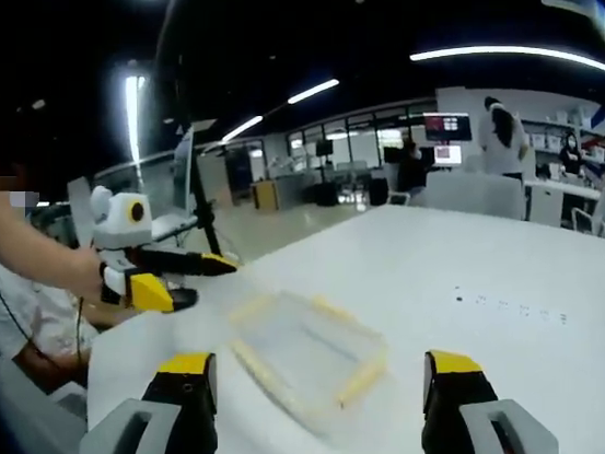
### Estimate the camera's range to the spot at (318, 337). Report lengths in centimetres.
about 30.6 centimetres

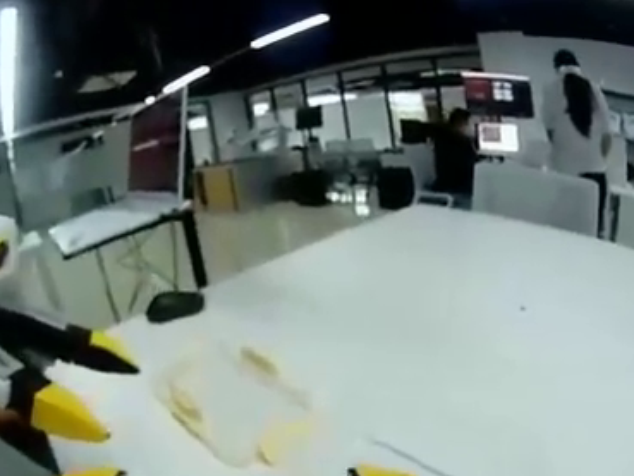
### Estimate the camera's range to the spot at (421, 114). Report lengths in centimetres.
about 537.6 centimetres

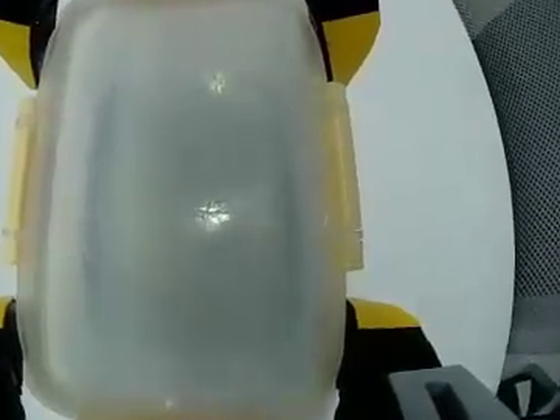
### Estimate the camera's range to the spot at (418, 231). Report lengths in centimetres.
about 18.2 centimetres

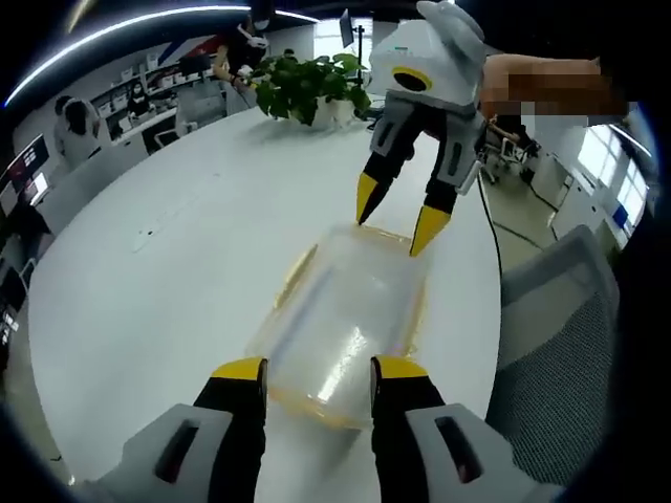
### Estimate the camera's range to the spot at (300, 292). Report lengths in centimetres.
about 25.6 centimetres

